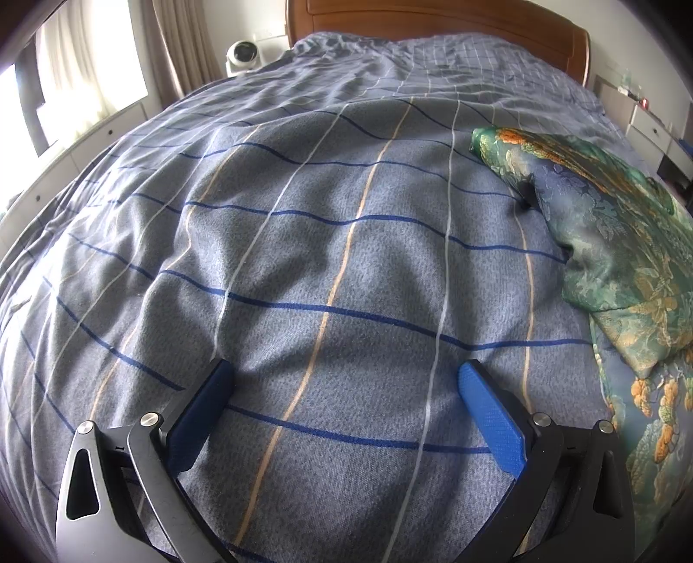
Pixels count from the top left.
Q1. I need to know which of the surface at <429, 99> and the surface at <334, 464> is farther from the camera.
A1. surface at <429, 99>

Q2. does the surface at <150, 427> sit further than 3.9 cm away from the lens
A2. yes

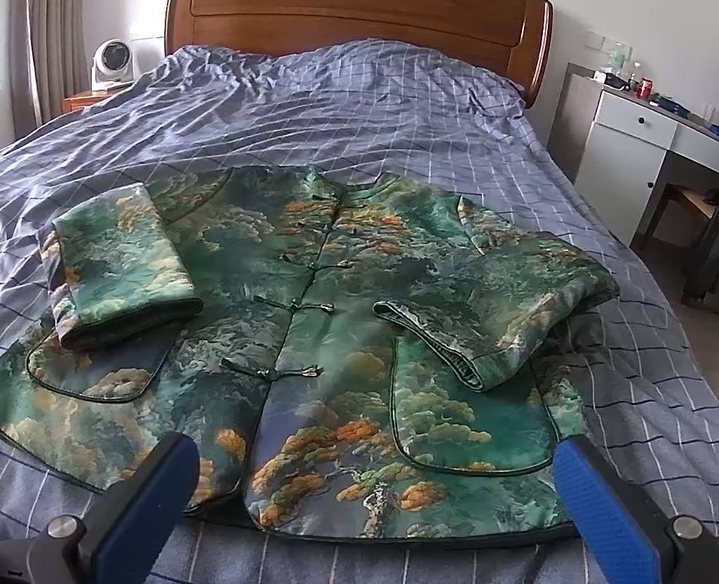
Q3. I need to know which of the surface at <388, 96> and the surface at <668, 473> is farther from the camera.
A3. surface at <388, 96>

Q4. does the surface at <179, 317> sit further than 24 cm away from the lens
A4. yes

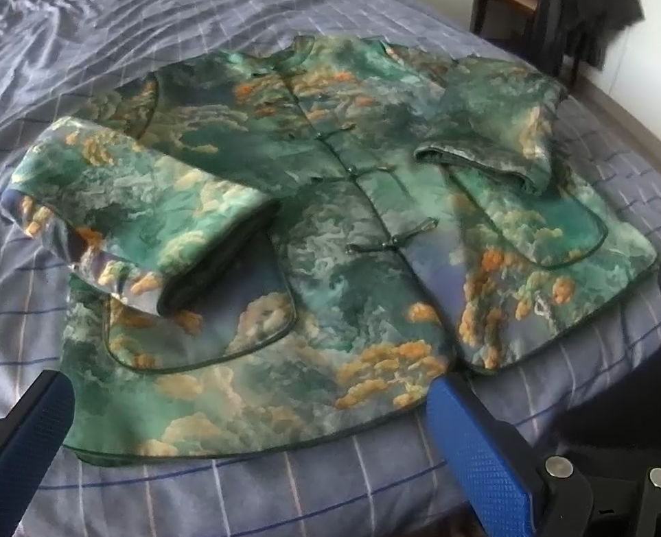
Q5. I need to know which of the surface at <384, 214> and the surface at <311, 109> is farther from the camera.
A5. surface at <311, 109>

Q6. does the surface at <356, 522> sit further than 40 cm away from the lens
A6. no

